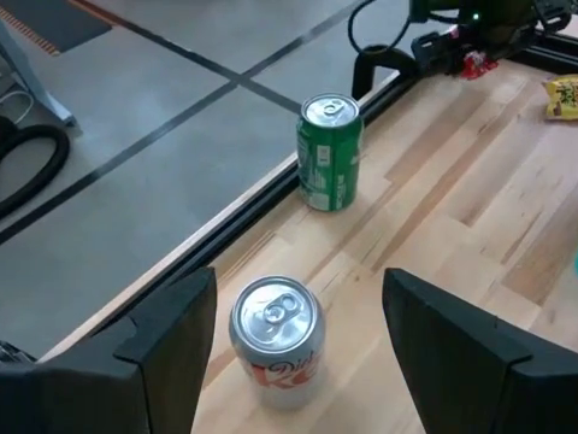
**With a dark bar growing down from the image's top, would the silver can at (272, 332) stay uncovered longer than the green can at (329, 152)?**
Yes.

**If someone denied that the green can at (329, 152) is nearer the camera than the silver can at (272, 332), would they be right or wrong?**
Right.

